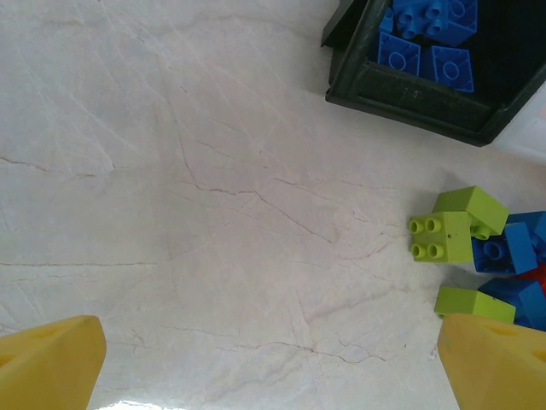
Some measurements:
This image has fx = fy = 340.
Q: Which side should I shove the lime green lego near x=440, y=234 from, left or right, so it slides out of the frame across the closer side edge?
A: Left
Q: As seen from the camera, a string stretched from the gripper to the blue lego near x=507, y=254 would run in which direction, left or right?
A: Right
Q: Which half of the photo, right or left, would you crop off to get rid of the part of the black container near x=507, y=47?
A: Right
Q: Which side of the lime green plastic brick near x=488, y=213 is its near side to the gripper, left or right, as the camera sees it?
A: Left
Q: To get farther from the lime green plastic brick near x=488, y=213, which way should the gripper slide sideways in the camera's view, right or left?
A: Left
